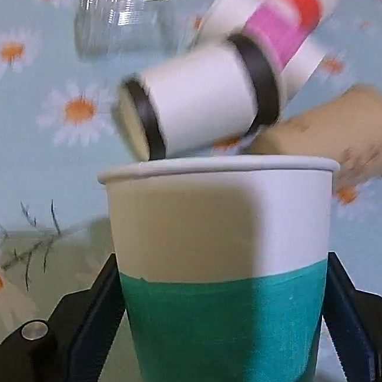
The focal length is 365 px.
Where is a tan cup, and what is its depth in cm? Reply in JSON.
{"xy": [335, 135], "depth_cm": 21.2}
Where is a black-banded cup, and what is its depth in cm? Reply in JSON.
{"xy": [200, 105], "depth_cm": 20.6}
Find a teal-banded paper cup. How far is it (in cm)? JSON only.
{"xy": [221, 305], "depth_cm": 7.8}
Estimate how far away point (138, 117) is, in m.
0.196
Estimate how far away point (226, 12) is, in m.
0.250
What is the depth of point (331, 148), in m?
0.210
